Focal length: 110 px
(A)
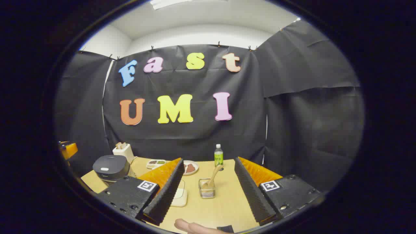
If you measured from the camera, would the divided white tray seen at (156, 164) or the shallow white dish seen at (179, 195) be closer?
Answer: shallow white dish
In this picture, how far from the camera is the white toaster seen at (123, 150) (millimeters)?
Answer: 568
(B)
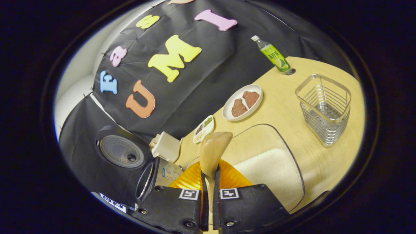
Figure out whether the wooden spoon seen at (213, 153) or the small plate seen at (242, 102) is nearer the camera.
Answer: wooden spoon
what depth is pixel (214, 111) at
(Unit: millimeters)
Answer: 751
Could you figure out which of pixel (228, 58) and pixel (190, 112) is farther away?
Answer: pixel (190, 112)
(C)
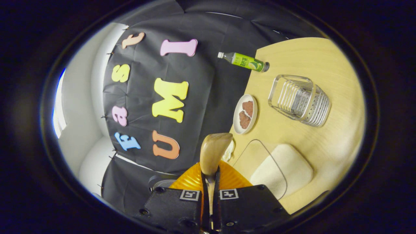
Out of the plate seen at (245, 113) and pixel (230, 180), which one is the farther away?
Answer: plate seen at (245, 113)
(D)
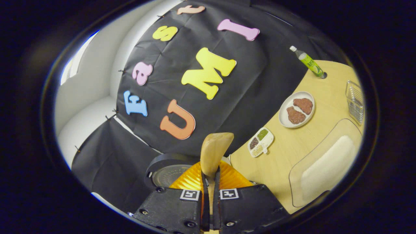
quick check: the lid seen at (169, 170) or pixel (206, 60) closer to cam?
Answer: lid seen at (169, 170)
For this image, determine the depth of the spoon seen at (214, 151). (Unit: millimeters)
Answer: 97
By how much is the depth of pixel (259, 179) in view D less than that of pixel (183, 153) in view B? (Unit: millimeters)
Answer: 223
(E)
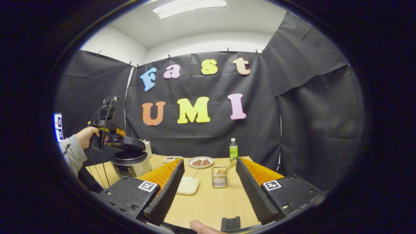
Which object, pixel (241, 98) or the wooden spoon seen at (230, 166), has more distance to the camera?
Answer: pixel (241, 98)
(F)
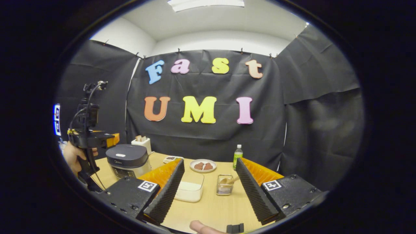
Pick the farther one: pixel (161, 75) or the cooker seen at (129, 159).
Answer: pixel (161, 75)
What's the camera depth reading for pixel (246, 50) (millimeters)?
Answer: 1015
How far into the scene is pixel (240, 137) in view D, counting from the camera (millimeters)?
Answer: 731
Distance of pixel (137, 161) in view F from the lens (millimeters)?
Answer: 334
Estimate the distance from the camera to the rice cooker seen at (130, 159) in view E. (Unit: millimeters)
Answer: 369
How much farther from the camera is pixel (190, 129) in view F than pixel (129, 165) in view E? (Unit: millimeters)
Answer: 694
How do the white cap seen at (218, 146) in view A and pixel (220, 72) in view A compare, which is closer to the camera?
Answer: white cap seen at (218, 146) in view A
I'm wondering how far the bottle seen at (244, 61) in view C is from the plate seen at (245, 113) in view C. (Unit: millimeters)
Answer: 286
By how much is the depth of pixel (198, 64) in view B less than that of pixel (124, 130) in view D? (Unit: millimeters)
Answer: 240
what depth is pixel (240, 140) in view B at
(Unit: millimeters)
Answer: 324
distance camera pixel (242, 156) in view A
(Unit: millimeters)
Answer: 1027
